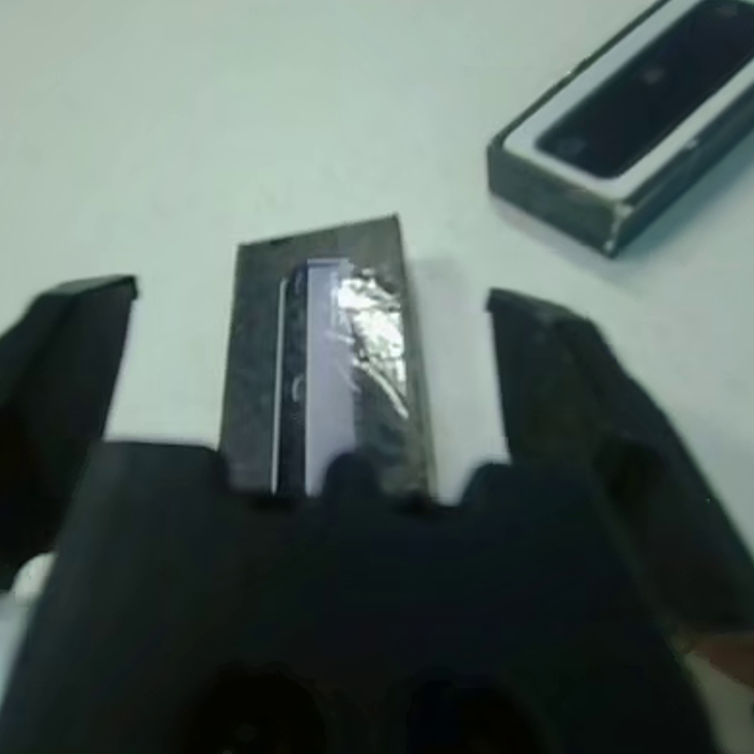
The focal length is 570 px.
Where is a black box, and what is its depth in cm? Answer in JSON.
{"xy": [602, 190], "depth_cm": 16.0}
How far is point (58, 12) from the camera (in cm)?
38.3
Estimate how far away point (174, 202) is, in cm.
24.7
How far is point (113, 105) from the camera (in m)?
0.302
